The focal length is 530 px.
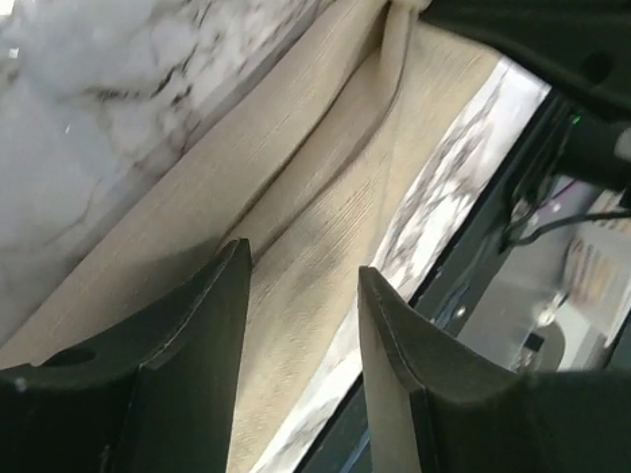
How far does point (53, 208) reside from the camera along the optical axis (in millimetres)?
119

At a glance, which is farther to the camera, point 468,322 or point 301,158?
point 468,322

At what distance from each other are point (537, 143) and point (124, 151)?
36.7 cm

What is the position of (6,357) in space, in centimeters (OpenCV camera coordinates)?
(-7.1, 2.8, 12.3)

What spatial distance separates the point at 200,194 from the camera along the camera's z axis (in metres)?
0.141

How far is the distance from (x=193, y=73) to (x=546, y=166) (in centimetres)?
39.1

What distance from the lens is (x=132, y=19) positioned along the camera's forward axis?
114 millimetres

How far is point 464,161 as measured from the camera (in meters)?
0.315

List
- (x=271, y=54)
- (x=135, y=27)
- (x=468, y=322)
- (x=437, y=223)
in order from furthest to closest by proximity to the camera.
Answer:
(x=468, y=322)
(x=437, y=223)
(x=271, y=54)
(x=135, y=27)

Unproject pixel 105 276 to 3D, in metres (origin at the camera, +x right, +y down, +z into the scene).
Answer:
(-0.051, 0.010, 0.131)

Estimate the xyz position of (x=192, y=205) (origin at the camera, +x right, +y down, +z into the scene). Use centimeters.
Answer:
(-3.3, -0.8, 14.0)

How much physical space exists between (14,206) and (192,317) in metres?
0.047

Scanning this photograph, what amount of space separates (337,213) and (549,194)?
0.412 m

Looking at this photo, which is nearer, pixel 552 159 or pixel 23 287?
pixel 23 287

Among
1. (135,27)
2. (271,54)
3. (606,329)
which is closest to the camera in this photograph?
(135,27)

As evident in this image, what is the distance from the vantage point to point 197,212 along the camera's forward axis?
0.465ft

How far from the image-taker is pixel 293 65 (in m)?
0.151

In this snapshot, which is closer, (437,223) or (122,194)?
(122,194)

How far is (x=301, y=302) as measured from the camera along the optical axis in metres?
0.166

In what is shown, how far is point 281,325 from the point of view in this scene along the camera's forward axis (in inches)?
6.48

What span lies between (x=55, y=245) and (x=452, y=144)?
8.69 inches

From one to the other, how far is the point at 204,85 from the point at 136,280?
54mm

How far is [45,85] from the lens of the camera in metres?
0.106
